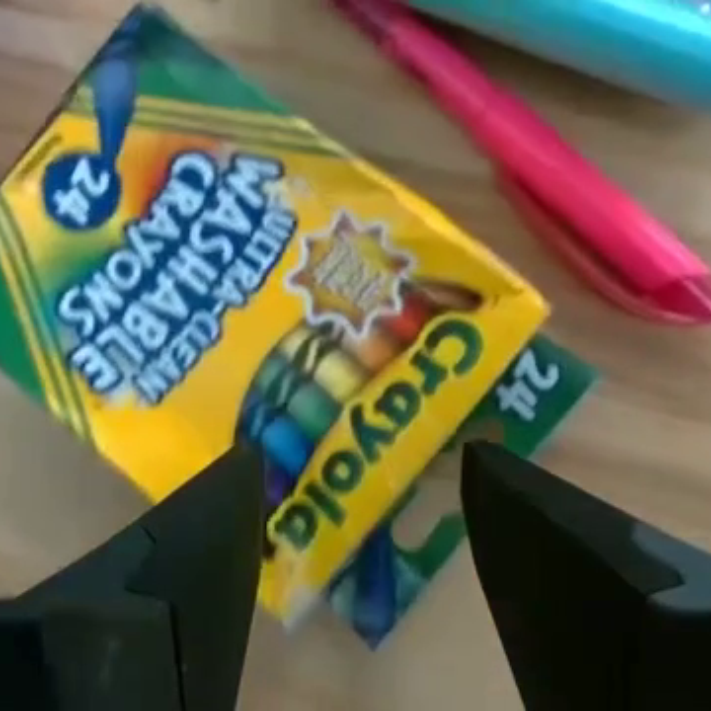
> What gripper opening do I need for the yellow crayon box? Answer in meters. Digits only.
0.090
